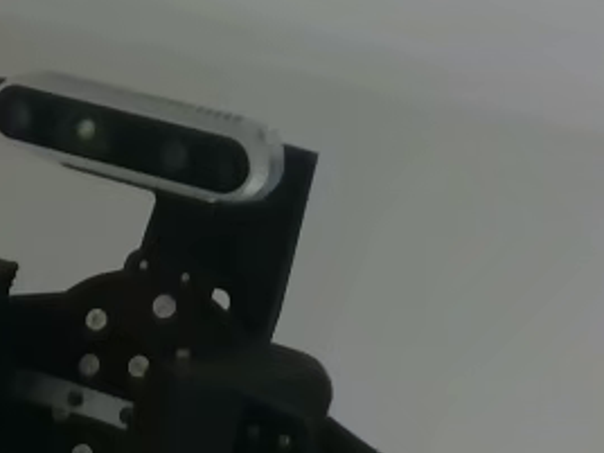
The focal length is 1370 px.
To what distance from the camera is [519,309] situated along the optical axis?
1381 mm

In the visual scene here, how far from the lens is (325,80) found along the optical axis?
1278 millimetres

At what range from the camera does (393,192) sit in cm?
134.5

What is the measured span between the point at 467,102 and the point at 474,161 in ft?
0.37

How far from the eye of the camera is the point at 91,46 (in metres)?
1.27

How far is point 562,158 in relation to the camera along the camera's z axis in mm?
1367

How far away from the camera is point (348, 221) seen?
1341 millimetres

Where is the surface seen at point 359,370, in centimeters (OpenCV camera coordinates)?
(5.6, 14.1, 136.2)

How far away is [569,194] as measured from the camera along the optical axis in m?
1.37

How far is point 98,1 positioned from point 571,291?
0.64m

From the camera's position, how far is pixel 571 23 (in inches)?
30.55

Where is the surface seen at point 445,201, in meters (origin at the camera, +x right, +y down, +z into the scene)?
(0.138, -0.024, 1.354)

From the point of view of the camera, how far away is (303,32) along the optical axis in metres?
0.96

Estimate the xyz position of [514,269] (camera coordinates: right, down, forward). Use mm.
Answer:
(206, 41, 1375)

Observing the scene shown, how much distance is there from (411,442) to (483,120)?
1.065ft

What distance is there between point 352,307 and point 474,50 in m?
0.47
